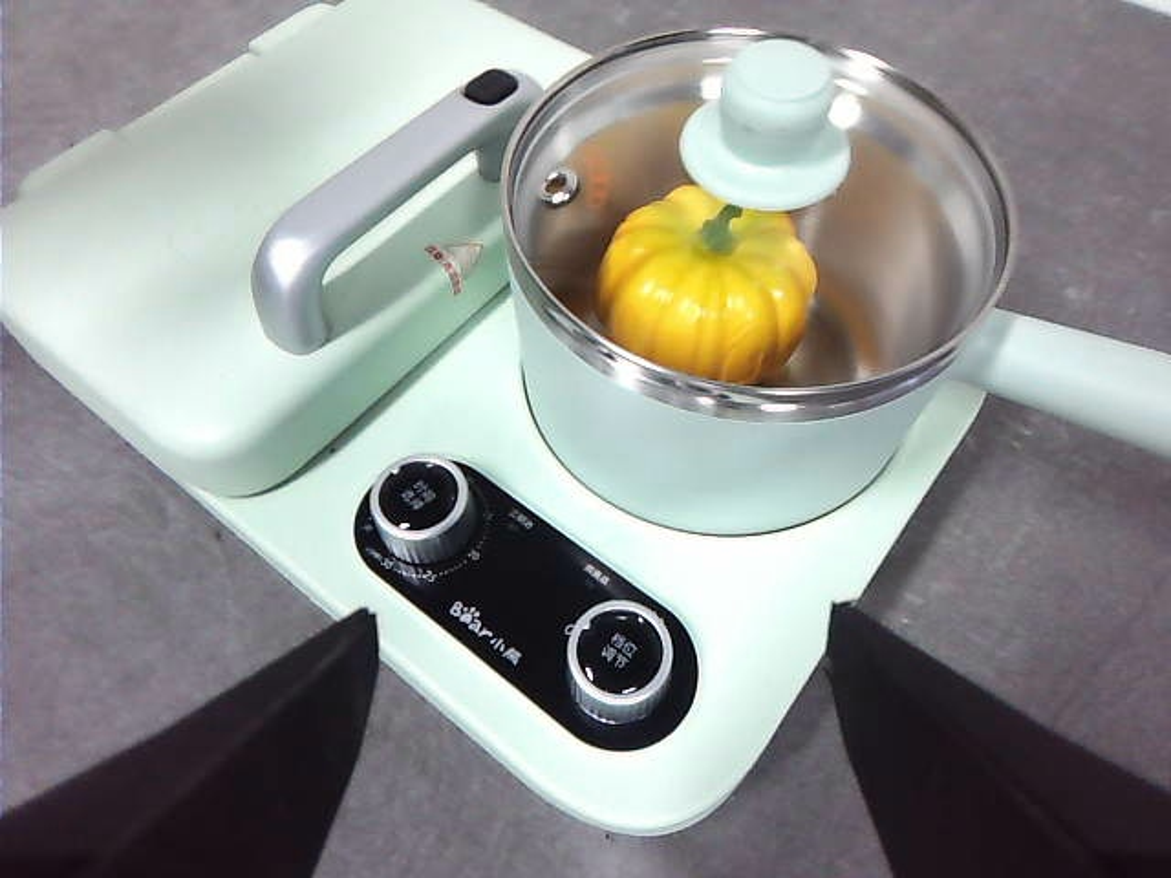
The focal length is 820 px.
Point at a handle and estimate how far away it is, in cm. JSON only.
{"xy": [478, 117], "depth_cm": 30.3}
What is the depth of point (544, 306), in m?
0.24
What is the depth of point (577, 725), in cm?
25.8
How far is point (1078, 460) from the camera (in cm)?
38.0
